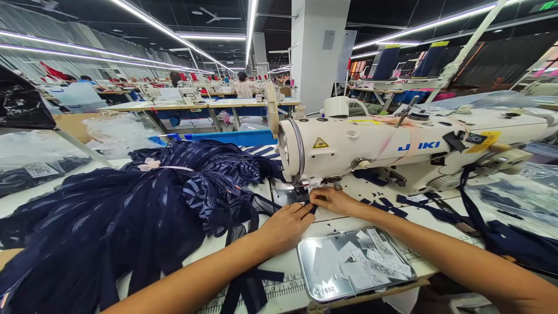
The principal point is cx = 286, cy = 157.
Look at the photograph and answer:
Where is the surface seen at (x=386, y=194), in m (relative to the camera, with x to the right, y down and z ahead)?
(0.256, 0.125, 0.353)

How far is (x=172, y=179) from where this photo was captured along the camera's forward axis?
11.83 inches

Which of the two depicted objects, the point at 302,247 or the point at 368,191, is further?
the point at 368,191

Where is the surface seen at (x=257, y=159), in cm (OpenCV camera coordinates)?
(-8.0, 0.8, 39.1)

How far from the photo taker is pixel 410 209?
0.310m

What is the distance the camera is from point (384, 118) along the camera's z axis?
229mm

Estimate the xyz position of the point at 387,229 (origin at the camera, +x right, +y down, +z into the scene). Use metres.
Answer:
(0.171, 0.161, 0.233)

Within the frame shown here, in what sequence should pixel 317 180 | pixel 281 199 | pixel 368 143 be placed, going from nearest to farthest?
pixel 368 143 < pixel 317 180 < pixel 281 199

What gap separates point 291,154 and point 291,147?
1.2 centimetres

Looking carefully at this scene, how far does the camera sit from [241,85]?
8.677 ft

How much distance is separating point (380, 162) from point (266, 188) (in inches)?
10.84

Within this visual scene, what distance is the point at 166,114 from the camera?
5.647ft

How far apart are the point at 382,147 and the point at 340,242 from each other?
0.762 feet

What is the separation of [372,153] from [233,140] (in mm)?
726

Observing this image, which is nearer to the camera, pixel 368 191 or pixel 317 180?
pixel 317 180

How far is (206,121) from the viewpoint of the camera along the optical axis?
228.9 centimetres

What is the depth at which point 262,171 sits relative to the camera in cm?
41.9

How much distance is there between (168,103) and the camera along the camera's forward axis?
1.779m

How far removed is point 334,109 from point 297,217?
25.9 cm

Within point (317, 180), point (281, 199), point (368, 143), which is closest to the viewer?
point (368, 143)

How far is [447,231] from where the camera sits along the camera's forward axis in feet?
0.881

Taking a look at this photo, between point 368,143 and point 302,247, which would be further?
point 302,247

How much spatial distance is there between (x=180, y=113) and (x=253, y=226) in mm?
2152
